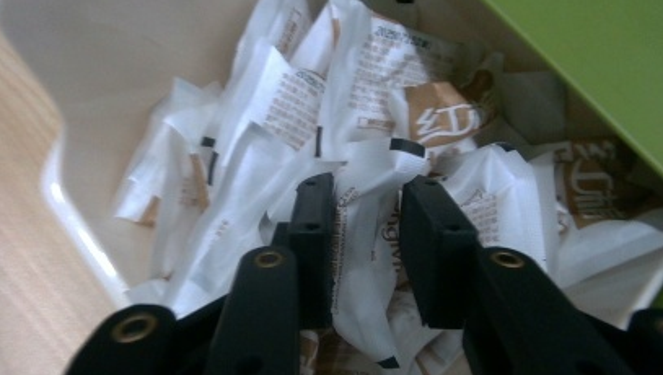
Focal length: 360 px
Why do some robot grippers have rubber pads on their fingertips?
Rubber pads add friction, which helps keep held objects from slipping.
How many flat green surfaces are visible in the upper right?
Just one.
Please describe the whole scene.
A black gripper is reaching into a pale container filled with small printed packets. A flat green surface crosses the upper right corner, and a light wood-toned surface shows on the left.
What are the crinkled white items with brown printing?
They are small wrapped packets.
which one is more distant the box wall near (109,67) or the point at (131,175)
The point at (131,175), by depth.
